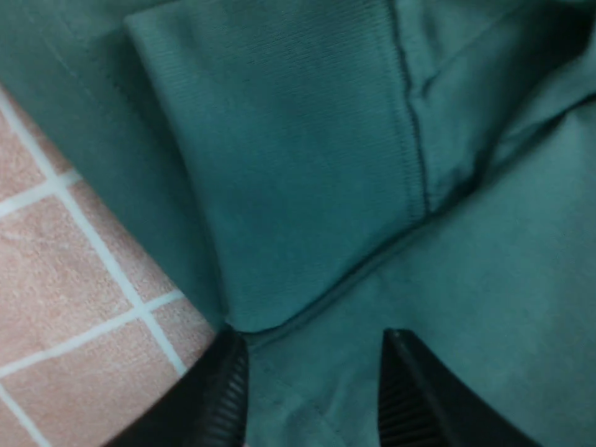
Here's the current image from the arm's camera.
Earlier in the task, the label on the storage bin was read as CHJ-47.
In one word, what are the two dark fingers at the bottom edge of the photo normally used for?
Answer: Grasping
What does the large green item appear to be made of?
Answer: The green item appears to be made of woven fabric.
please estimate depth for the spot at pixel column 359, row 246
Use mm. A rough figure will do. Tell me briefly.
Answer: 144 mm from the camera.
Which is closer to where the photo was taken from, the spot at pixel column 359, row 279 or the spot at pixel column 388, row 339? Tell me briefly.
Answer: Looks like the spot at pixel column 388, row 339.
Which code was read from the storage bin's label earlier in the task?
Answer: The code CHJ-47
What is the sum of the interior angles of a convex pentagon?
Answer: The interior angles of a convex pentagon sum to 540 degrees.
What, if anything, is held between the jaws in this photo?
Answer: Nothing appears to be held between the jaws, which are apart.
